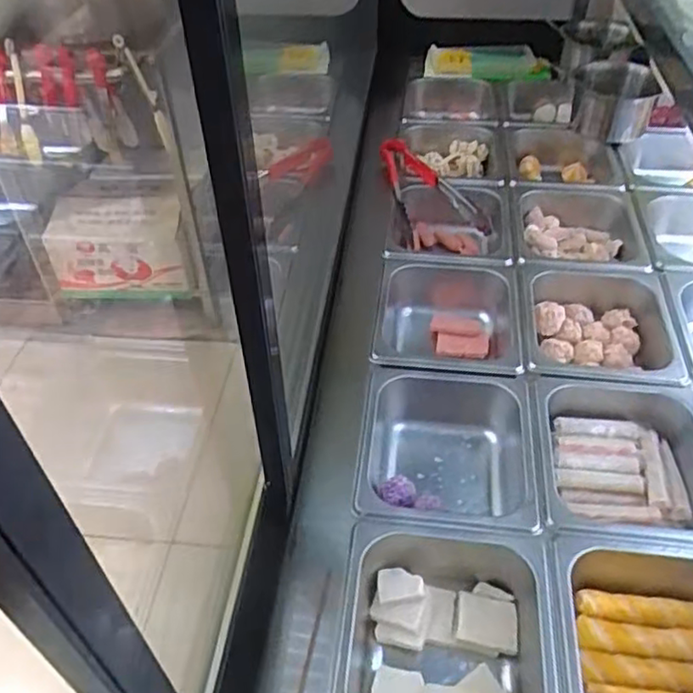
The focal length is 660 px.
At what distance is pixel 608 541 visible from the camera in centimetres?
54.2

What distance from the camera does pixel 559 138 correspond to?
1.090m

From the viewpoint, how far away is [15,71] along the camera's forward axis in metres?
1.304

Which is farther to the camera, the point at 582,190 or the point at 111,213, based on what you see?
the point at 111,213

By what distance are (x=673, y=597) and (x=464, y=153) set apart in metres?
0.733

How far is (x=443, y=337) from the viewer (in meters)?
0.800

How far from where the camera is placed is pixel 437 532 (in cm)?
55.4

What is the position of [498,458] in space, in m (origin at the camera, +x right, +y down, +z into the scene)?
(0.158, 0.116, 0.689)

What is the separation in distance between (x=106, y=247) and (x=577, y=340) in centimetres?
126.2

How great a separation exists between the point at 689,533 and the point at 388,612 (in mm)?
255

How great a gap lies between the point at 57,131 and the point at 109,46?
0.210 meters

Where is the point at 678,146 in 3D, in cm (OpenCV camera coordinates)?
(55.1, -33.1, 109.8)

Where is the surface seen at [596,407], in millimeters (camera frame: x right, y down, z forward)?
(255, 62, 676)

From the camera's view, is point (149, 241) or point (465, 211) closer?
point (465, 211)

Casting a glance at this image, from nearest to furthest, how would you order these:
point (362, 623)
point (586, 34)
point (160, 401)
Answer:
point (362, 623) → point (160, 401) → point (586, 34)

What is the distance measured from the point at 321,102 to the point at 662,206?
662mm

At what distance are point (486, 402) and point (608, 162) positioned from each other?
1.934 ft

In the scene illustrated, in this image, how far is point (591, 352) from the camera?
2.439 feet

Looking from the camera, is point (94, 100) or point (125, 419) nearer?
point (125, 419)

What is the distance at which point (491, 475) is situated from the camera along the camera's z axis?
0.688 metres

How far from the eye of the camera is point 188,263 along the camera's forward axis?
1699 millimetres

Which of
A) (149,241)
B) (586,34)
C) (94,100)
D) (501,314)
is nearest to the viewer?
(501,314)

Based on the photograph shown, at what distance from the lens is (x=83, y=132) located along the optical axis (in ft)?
4.260
